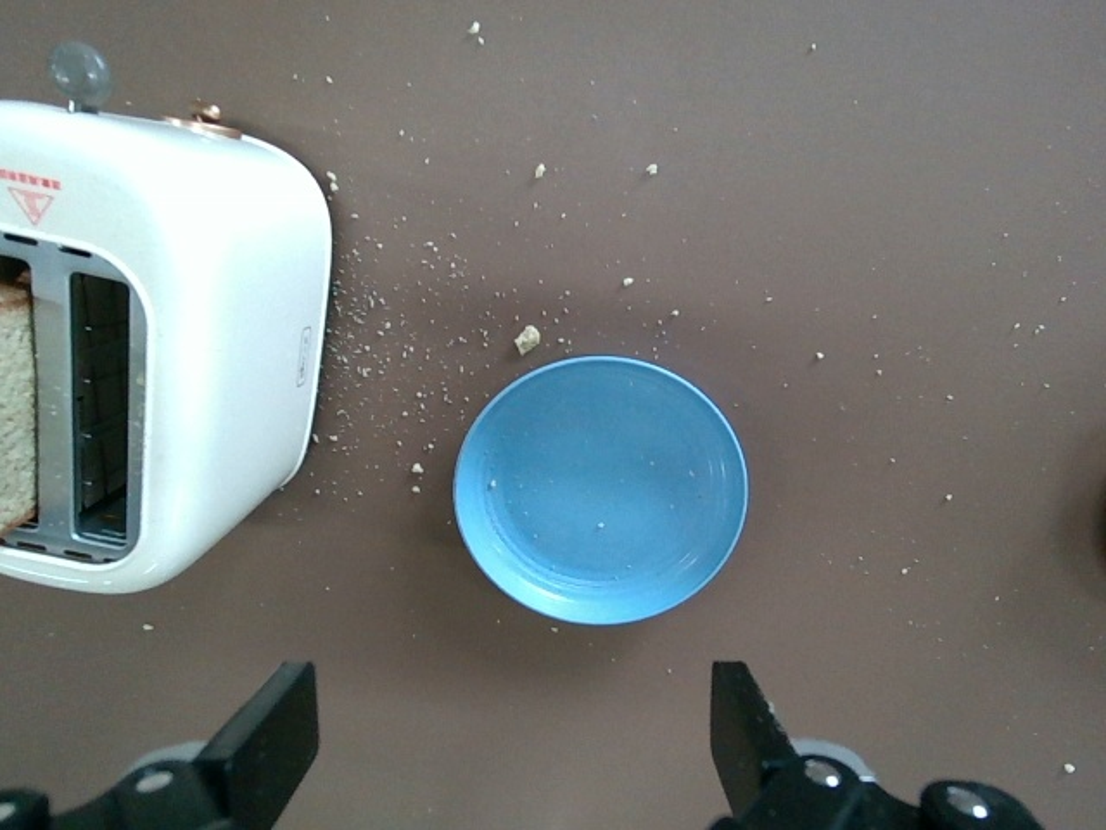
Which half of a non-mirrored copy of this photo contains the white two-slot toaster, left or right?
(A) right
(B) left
B
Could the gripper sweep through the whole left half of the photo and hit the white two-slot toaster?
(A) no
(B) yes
B
